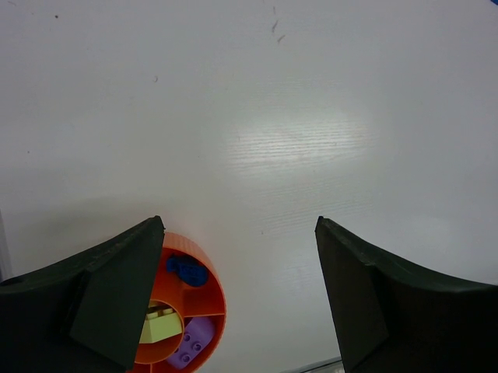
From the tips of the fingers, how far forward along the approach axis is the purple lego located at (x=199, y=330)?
In the pointing direction, the distance still to close between the jaws and the purple lego located at (x=199, y=330) is 0.007 metres.
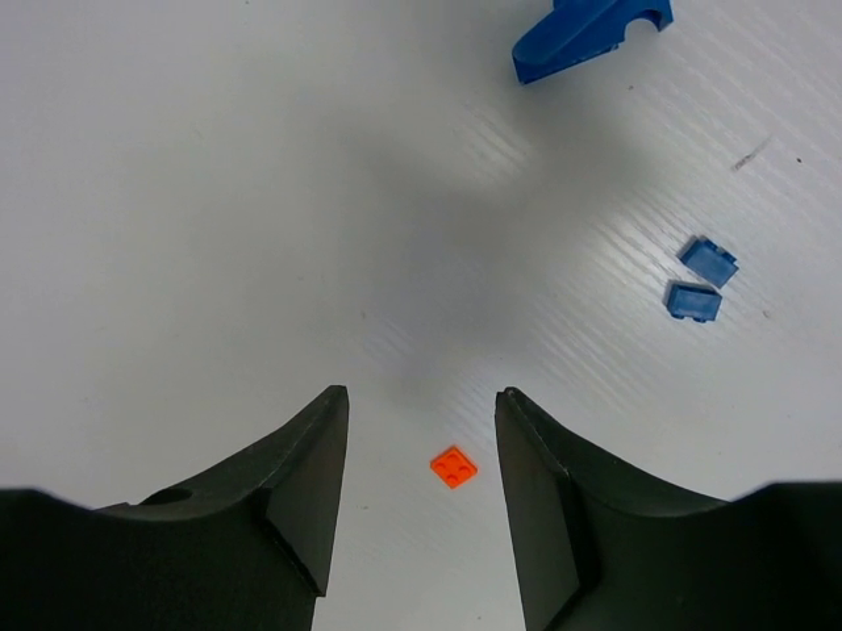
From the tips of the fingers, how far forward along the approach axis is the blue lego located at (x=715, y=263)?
In the pointing direction, the distance still to close between the jaws and the blue lego located at (x=715, y=263) is 0.052 metres.
